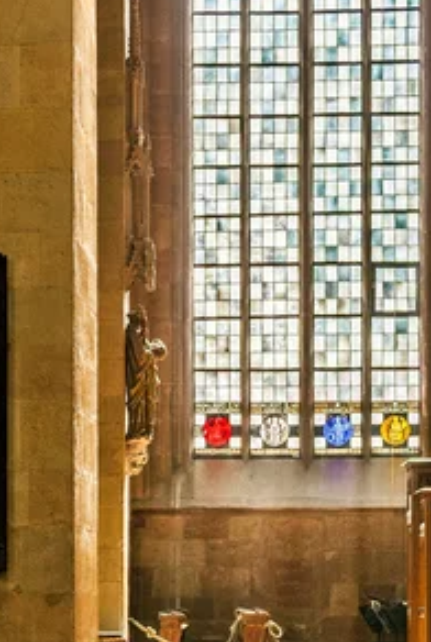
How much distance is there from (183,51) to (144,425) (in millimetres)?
7193

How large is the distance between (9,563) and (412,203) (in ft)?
40.9

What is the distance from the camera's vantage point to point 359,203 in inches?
957

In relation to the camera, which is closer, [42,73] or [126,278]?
[42,73]

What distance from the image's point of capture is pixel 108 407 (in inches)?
689

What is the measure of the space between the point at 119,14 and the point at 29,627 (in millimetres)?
7122

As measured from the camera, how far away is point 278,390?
2424 centimetres

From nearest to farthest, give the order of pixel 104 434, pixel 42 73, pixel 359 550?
pixel 42 73
pixel 104 434
pixel 359 550

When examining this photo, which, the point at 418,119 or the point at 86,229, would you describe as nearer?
the point at 86,229

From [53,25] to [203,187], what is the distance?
11605mm

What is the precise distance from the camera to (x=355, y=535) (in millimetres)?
23109

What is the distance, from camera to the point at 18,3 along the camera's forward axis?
12.8m

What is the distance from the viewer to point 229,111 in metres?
24.4

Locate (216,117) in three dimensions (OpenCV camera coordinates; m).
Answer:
(0.01, -2.20, 24.40)

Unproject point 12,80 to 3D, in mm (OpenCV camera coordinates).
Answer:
(-1156, -1367, 12792)

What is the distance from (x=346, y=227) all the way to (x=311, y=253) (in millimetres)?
477

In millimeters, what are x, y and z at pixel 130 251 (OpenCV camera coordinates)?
(-697, -570, 18605)

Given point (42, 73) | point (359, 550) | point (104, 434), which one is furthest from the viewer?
point (359, 550)

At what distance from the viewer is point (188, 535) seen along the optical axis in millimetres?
23183

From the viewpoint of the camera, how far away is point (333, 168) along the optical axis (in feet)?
79.9

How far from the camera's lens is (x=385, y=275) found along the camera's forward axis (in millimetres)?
24173

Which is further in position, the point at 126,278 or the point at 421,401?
the point at 421,401

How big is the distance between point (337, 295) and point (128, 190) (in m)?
6.33
